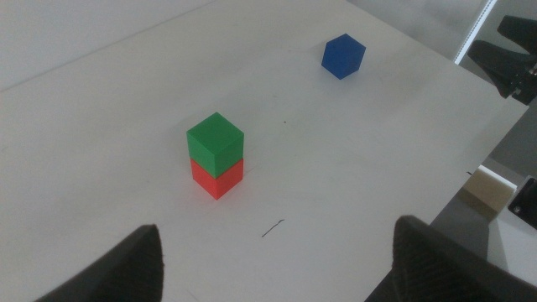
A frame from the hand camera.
The sideways correction needed to align the end effector with the small matte green cube at [215, 138] is 7 cm left.
In the gripper's forward direction, the gap from the tips to the small matte green cube at [215, 138] measures 33 cm.
